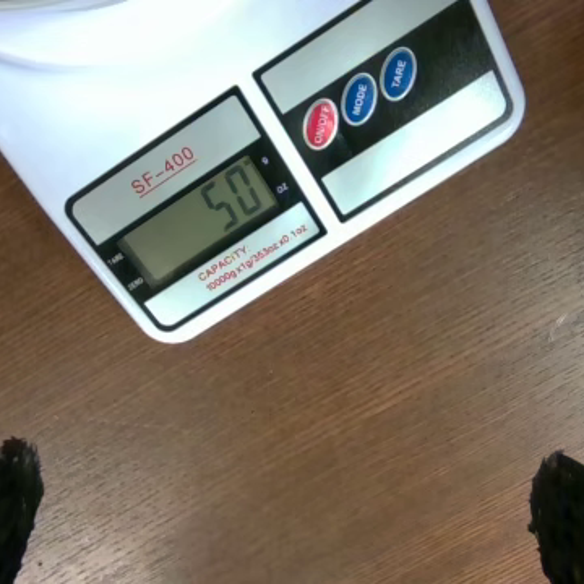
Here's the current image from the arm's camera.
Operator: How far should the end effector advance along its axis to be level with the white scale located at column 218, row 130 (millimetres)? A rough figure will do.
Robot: 101
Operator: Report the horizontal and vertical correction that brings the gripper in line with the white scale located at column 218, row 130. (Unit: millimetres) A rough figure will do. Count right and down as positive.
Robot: -24, -45
